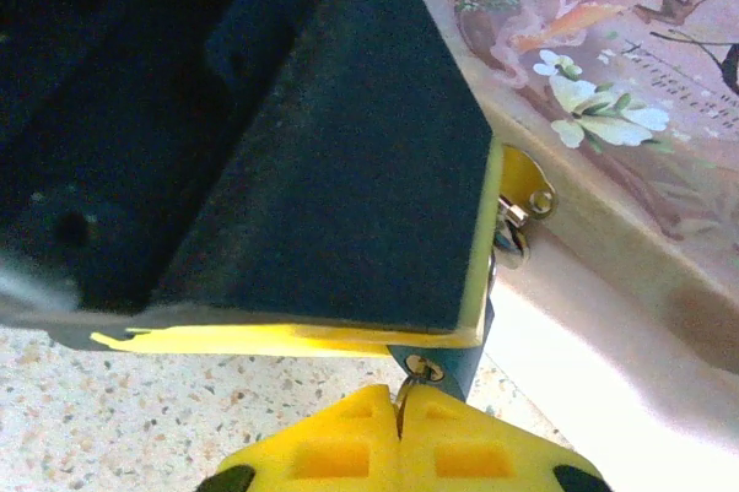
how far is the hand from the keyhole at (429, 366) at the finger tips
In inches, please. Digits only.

0.4

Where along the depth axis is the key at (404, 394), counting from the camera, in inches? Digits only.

3.4

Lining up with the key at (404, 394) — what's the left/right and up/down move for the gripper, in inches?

0.0 to the right and 0.3 up

